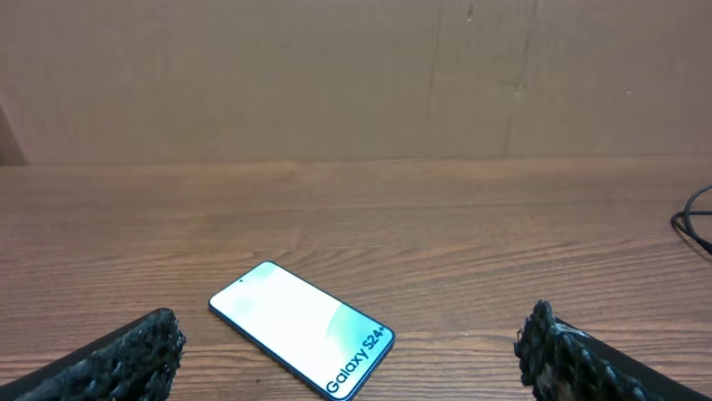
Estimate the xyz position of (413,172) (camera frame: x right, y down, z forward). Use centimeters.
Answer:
(9.1, -4.7, 58.4)

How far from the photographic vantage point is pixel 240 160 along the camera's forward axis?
61.9 cm

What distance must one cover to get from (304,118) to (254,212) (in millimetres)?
196

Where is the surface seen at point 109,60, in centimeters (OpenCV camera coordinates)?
(-36.9, -20.9, 53.4)

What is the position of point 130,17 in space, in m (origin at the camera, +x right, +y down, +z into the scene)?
(-0.321, -0.261, 0.508)

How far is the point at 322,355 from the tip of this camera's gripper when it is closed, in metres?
0.199

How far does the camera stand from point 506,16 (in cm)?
53.8

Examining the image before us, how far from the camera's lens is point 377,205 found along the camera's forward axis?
1.608ft

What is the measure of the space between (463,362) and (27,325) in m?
0.367

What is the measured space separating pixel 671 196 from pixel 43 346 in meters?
0.756

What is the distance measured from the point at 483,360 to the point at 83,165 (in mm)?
665

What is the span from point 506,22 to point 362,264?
433 mm

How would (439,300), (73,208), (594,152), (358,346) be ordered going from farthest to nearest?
(594,152) → (73,208) → (439,300) → (358,346)

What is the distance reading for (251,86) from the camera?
56.2 cm

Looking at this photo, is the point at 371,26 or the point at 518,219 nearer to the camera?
the point at 518,219

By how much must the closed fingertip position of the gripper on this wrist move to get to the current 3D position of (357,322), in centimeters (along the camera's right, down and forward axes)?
(0.2, 6.7, 20.6)

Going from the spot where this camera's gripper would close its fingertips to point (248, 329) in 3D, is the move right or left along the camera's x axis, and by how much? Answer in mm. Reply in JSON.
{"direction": "left", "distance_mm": 88}

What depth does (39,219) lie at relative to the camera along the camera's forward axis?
1.489 feet

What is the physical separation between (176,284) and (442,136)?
462mm

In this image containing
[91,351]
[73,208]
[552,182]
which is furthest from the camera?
[552,182]

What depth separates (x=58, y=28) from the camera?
51.0cm

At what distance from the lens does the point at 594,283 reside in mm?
359

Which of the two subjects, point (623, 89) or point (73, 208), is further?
point (623, 89)

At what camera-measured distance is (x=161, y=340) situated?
0.087 metres

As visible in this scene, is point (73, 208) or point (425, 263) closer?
point (425, 263)

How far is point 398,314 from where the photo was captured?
323mm

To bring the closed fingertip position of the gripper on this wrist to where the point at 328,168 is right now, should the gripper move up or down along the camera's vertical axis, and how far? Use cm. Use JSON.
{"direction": "up", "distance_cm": 8.6}
